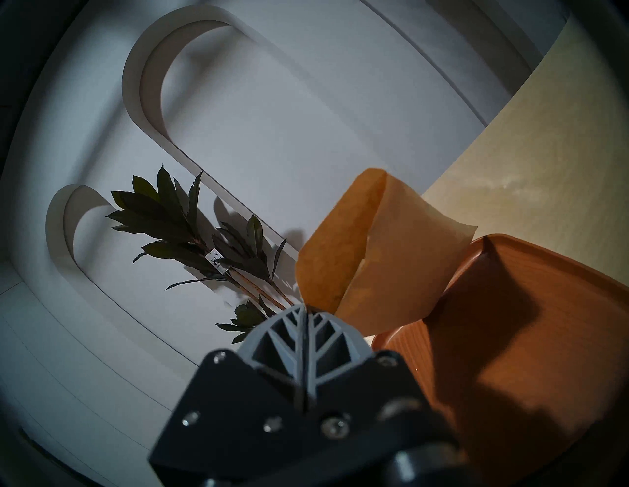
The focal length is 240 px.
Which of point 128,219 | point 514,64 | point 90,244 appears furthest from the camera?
point 90,244

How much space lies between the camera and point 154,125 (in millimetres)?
1374

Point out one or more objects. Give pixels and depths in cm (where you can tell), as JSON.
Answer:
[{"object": "bent envelope", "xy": [391, 258]}, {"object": "tray", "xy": [527, 340], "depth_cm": 12.5}]

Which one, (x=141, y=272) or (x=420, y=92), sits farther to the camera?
(x=141, y=272)

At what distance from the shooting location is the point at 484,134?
1.145 feet

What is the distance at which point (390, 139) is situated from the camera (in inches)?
49.67

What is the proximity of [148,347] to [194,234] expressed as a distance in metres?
1.184

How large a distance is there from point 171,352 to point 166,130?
5.470 feet

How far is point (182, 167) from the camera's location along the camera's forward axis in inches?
49.37

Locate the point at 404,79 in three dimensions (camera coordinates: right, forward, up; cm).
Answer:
(49.9, 116.5, 86.8)

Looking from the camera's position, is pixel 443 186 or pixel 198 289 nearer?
pixel 443 186

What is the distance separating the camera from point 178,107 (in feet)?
4.449

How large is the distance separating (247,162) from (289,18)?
825 millimetres

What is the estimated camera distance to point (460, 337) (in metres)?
0.170

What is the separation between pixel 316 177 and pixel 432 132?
709mm

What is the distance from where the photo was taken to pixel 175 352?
181.7 centimetres

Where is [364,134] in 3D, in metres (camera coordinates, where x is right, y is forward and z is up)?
(0.309, 1.325, 0.614)

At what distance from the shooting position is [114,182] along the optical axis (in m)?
1.269
